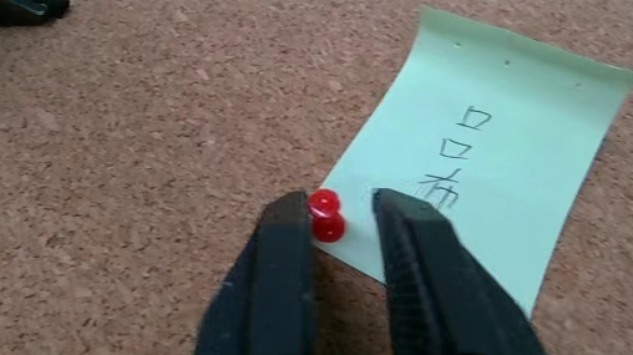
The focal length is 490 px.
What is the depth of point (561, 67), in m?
0.137
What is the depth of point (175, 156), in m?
0.118
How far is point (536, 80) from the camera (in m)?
0.134
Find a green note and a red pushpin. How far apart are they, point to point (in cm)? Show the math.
Green note: pixel (489, 127), depth ≈ 12.4 cm
Red pushpin: pixel (328, 224), depth ≈ 10.3 cm
Difference in the image plane ≈ 4.8 cm
Depth difference = 12.4 − 10.3 = 2.1 cm
Straight-line distance = √(difference in the image plane² + depth difference²) = √(4.8² + 2.1²) = 5.2 cm
